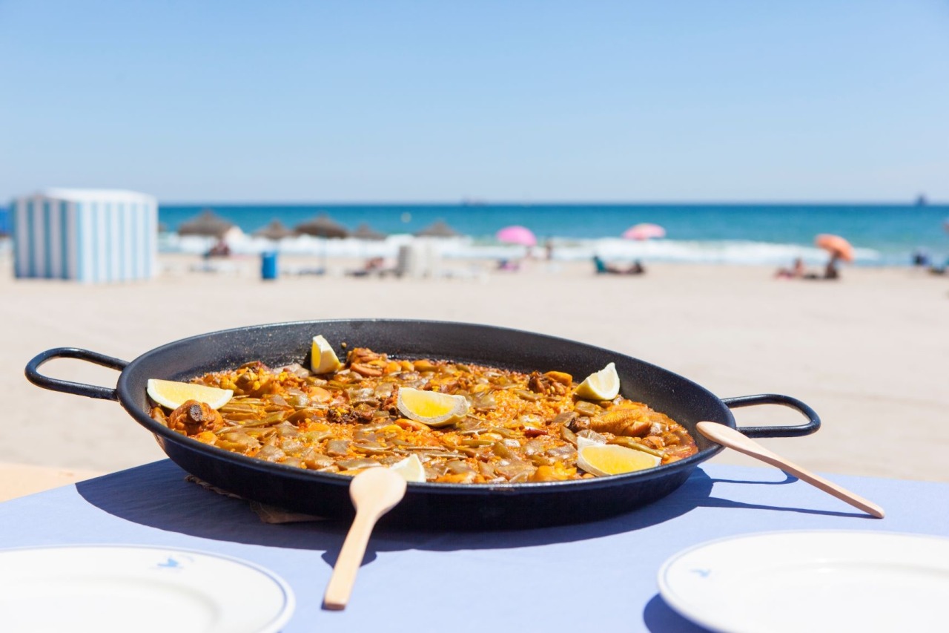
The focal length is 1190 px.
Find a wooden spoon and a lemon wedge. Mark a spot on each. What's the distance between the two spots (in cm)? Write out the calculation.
Wooden spoon: at (783, 464), depth ≈ 87.5 cm
Lemon wedge: at (611, 458), depth ≈ 87.6 cm
Difference across the image ≈ 12.6 cm
Depth difference = 87.6 - 87.5 = 0.1 cm
Distance = sqrt(difference across the image^2 + depth difference^2) = sqrt(12.6^2 + 0.1^2) = 12.6 cm
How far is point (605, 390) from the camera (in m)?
1.09
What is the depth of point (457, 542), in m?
0.81
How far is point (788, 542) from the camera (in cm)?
77.4
